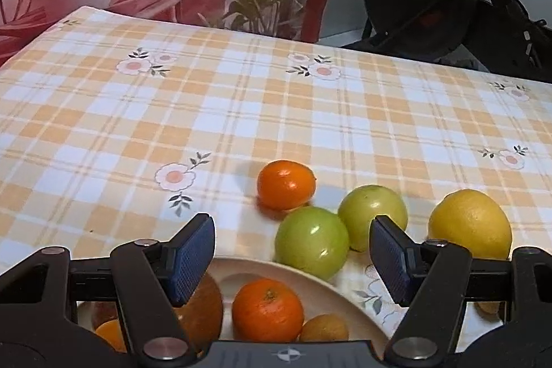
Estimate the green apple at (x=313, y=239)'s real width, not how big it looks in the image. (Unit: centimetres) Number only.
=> 4.4
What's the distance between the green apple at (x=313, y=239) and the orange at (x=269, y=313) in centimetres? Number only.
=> 5.4
